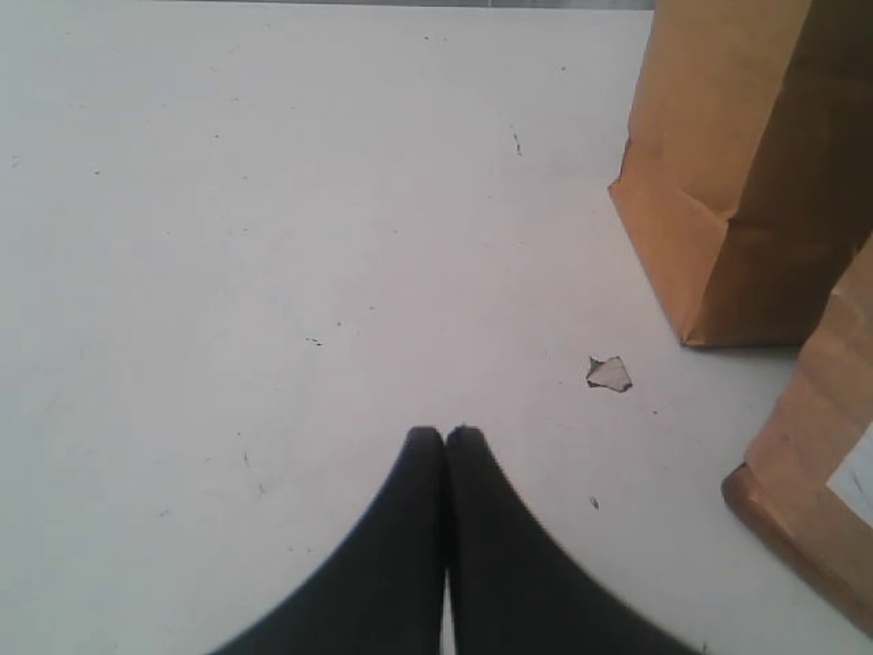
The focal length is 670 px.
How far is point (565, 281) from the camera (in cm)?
36.1
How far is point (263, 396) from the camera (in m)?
0.298
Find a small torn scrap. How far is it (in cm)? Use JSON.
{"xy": [609, 371], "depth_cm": 31.3}
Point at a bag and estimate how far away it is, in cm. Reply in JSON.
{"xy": [744, 164], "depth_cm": 25.0}
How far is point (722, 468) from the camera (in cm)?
27.6
